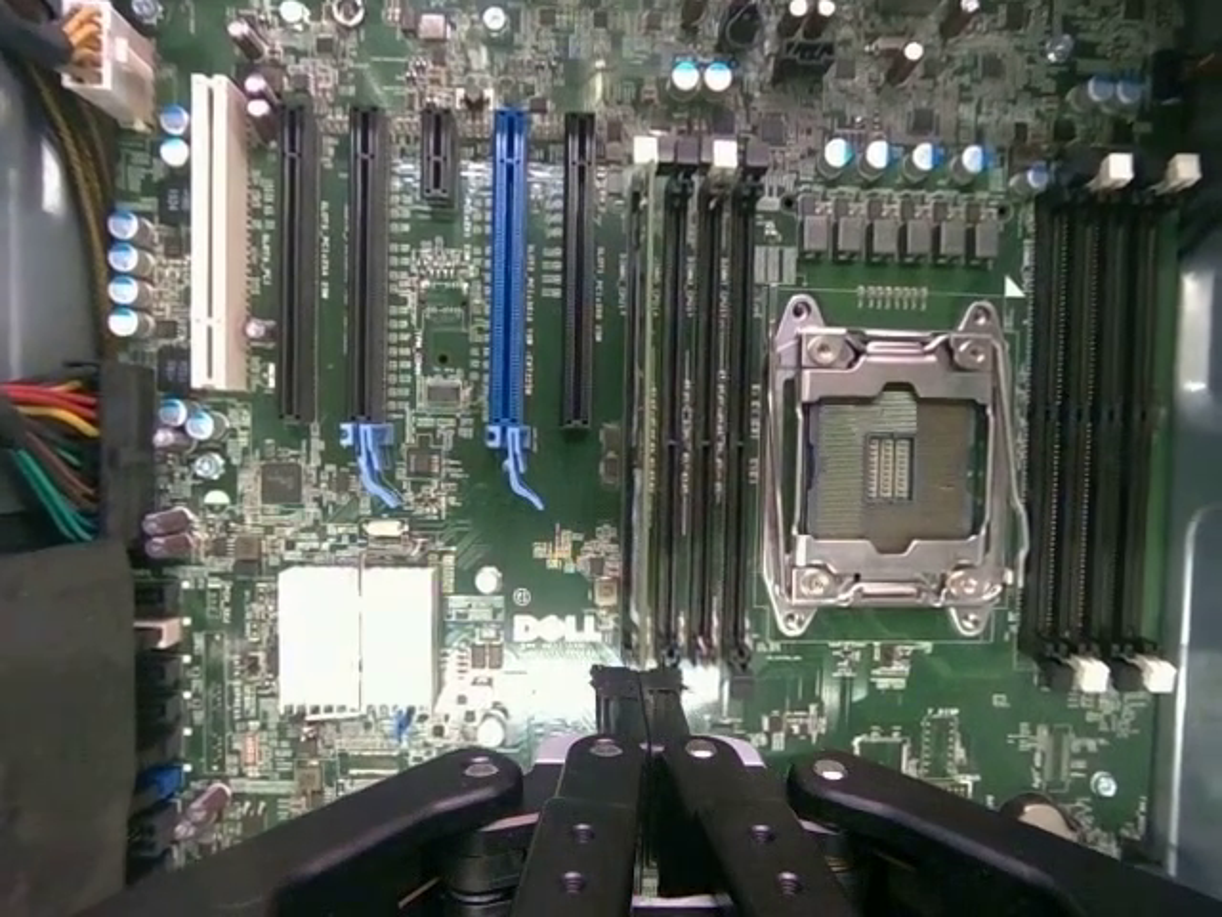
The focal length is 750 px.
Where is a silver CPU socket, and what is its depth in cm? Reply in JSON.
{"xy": [892, 497], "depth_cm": 22.8}
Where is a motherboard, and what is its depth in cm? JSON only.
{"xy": [707, 339], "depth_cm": 22.5}
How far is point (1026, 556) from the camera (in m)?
0.226
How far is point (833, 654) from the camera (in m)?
0.231
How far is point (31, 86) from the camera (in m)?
0.191
